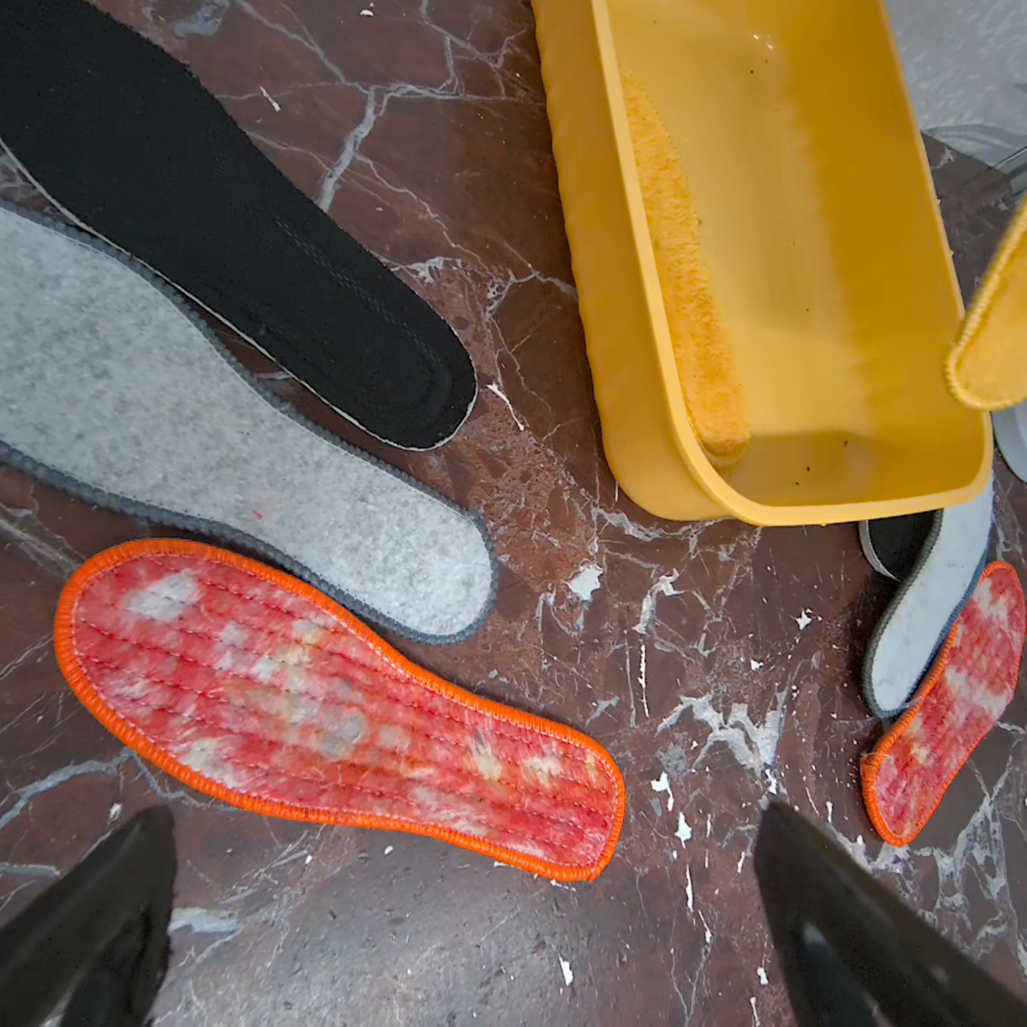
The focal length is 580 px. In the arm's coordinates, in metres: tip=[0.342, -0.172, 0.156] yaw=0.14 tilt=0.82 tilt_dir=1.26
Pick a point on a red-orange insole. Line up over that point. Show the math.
Red-orange insole: at (336, 711)
Spot straight below the gripper: (315, 741)
Gap right in the picture ≈ 0.007 m
Gap up in the picture ≈ 0.009 m
Picture right, in the arm's axes = (cos(yaw), sin(yaw)) = (cos(0.14), sin(0.14)) = (0.990, 0.140)
Picture up, in the arm's axes = (-sin(yaw), cos(yaw)) = (-0.140, 0.990)
Move = gap right × picture right + gap up × picture up = 0.007 × (0.990, 0.140) + 0.009 × (-0.140, 0.990) = (0.006, 0.010) m
Goal = tip + move = (0.342, -0.172) + (0.006, 0.010) = (0.348, -0.162) m
Length of the move = √(0.006² + 0.010²) = 0.012 m
Lined up before moving (within 0.02 m)? 0.012 < 0.02, so yes
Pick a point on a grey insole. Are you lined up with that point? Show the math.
Grey insole: at (148, 409)
Spot straight below the gripper: (315, 741)
Gap right in the picture ≈ -0.068 m
Gap up in the picture ≈ 0.111 m
Picture right, in the arm's axes = (cos(yaw), sin(yaw)) = (cos(0.14), sin(0.14)) = (0.990, 0.140)
Picture up, in the arm's axes = (-sin(yaw), cos(yaw)) = (-0.140, 0.990)
Move = gap right × picture right + gap up × picture up = -0.068 × (0.990, 0.140) + 0.111 × (-0.140, 0.990) = (-0.083, 0.100) m
Goal = tip + move = (0.342, -0.172) + (-0.083, 0.100) = (0.259, -0.072) m
Length of the move = √((-0.083)² + 0.100²) = 0.130 m
Lined up (within 0.02 m)? 0.130 ≥ 0.02, so no
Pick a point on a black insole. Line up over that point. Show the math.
Black insole: at (201, 212)
Spot straight below the gripper: (315, 741)
Gap right in the picture ≈ -0.059 m
Gap up in the picture ≈ 0.190 m
Picture right, in the arm's axes = (cos(yaw), sin(yaw)) = (cos(0.14), sin(0.14)) = (0.990, 0.140)
Picture up, in the arm's axes = (-sin(yaw), cos(yaw)) = (-0.140, 0.990)
Move = gap right × picture right + gap up × picture up = -0.059 × (0.990, 0.140) + 0.190 × (-0.140, 0.990) = (-0.085, 0.180) m
Goal = tip + move = (0.342, -0.172) + (-0.085, 0.180) = (0.257, 0.008) m
Length of the move = √((-0.085)² + 0.180²) = 0.199 m
Lined up before moving (within 0.02 m)? 0.199 ≥ 0.02, so no
